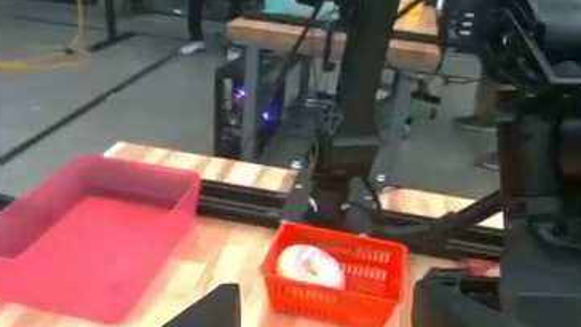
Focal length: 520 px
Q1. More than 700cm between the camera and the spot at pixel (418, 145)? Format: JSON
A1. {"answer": false}

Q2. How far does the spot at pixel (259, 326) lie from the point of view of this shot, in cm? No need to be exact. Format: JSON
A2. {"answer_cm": 56}

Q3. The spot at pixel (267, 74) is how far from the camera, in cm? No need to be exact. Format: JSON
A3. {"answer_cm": 232}

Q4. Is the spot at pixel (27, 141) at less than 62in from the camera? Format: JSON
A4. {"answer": false}

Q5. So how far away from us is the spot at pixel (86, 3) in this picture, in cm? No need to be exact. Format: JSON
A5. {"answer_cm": 548}

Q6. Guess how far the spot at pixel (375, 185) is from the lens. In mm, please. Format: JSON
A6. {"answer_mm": 807}

